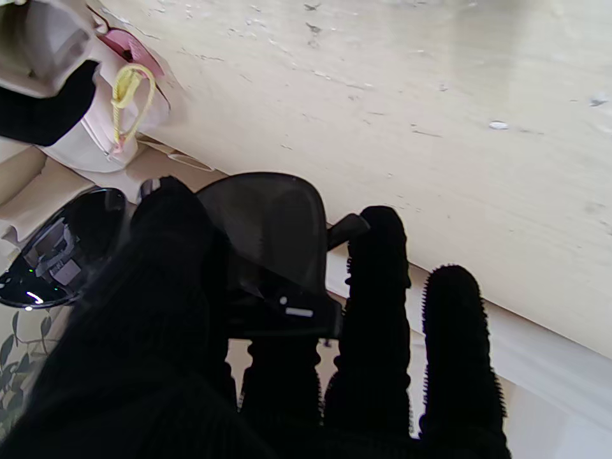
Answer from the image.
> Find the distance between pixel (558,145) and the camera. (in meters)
0.183 meters
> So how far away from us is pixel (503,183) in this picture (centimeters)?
23.3 centimeters
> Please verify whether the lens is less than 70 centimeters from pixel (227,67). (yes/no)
Yes
